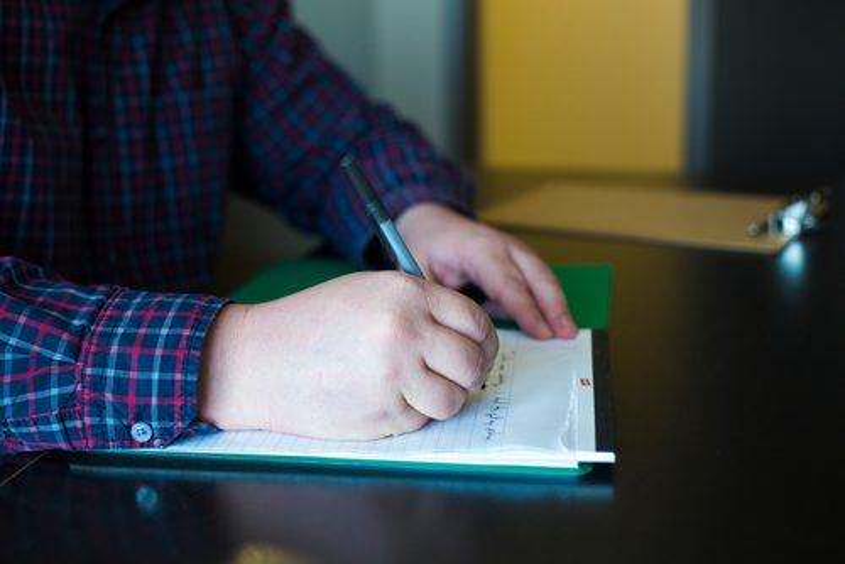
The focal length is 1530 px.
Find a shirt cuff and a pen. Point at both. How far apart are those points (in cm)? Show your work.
Shirt cuff: pixel (141, 368), depth ≈ 68.7 cm
Pen: pixel (381, 218), depth ≈ 73.4 cm
Gap across the image ≈ 12.7 cm
Depth gap = 73.4 − 68.7 = 4.7 cm
Straight-line distance = √(gap across the image² + depth gap²) = √(12.7² + 4.7²) = 13.5 cm
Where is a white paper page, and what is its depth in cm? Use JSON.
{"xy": [482, 426], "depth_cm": 67.5}
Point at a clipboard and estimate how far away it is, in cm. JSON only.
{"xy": [663, 213], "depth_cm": 116.7}
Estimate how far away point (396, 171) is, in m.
1.039
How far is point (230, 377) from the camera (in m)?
0.683
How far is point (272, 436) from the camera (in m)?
0.676
